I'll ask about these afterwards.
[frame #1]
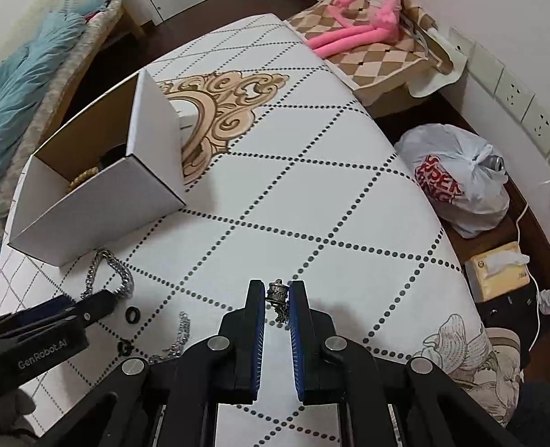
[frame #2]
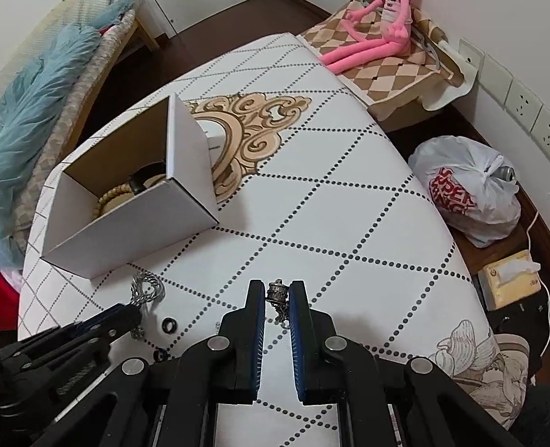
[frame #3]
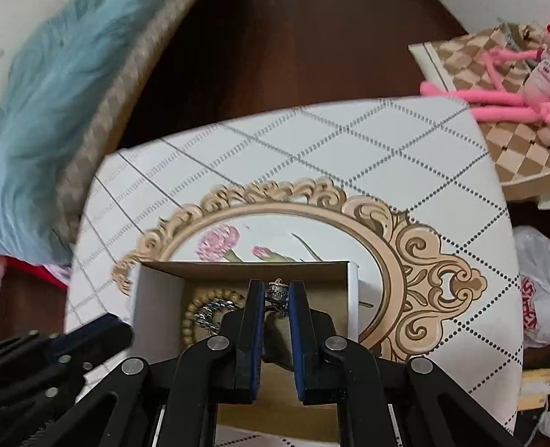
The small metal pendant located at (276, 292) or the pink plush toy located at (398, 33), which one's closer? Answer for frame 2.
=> small metal pendant
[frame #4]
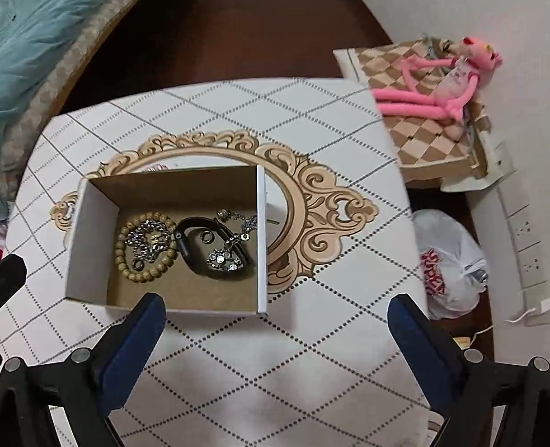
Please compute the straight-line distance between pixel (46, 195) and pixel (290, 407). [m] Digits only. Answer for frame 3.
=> 0.518
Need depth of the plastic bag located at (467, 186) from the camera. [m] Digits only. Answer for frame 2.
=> 0.421
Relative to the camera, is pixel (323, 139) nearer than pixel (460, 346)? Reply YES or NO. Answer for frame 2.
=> NO
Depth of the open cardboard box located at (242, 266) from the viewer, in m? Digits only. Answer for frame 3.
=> 0.195
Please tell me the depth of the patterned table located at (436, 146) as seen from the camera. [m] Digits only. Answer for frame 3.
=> 0.244
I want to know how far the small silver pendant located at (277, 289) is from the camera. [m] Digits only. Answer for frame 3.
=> 0.141
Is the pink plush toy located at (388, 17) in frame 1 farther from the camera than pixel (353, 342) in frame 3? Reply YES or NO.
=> YES
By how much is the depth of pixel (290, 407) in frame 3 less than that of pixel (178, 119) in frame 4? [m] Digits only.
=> 0.138
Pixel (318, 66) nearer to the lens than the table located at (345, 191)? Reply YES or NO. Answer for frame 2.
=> NO
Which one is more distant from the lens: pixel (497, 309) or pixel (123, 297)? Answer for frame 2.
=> pixel (497, 309)
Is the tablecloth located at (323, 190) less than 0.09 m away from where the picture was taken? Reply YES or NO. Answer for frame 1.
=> NO
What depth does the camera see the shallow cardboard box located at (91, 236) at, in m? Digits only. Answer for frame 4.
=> 0.233
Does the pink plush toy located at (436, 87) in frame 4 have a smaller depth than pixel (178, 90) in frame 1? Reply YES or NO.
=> NO
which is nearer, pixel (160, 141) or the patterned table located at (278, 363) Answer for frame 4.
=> patterned table located at (278, 363)
